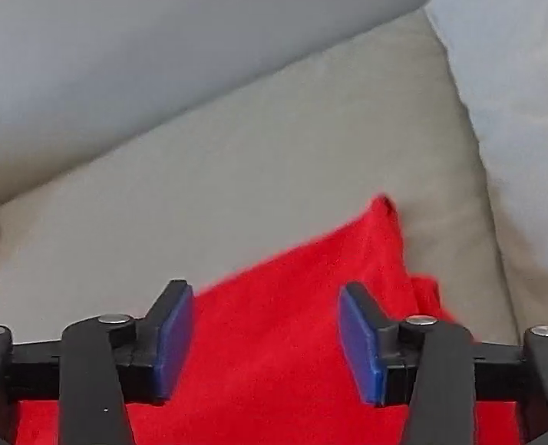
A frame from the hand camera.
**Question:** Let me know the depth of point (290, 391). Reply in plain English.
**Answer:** The camera sees point (290, 391) at a depth of 28.9 centimetres.

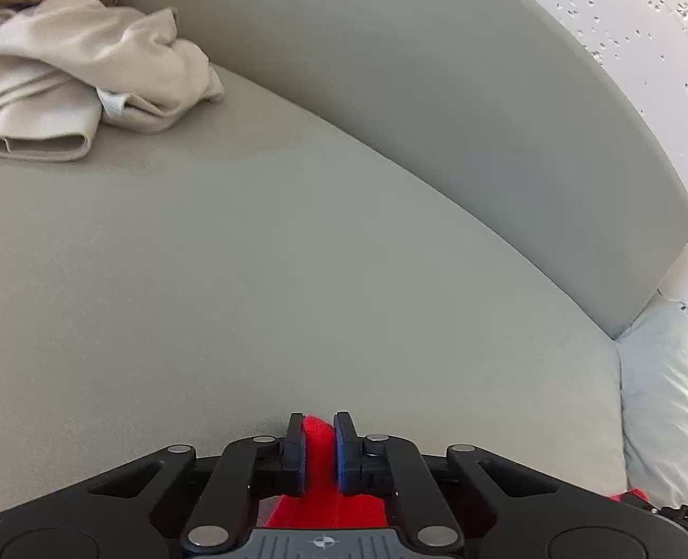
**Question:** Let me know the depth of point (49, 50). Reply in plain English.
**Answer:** The camera sees point (49, 50) at a depth of 15.0 centimetres.

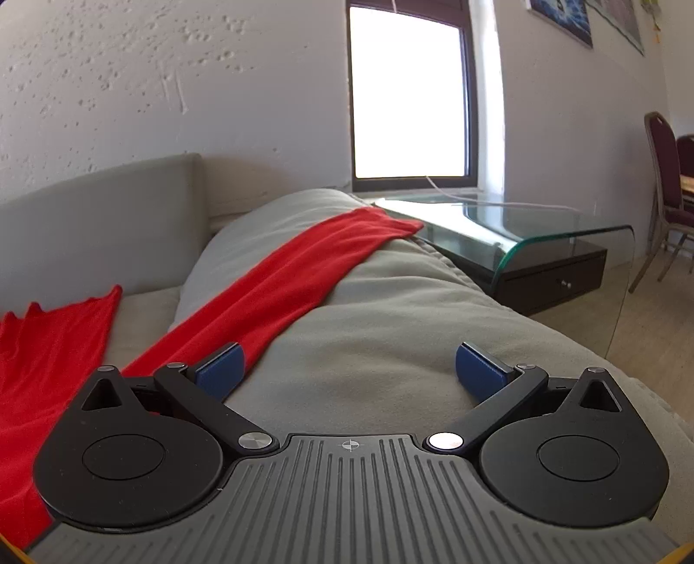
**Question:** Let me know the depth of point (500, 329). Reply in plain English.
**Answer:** The camera sees point (500, 329) at a depth of 17.1 centimetres.

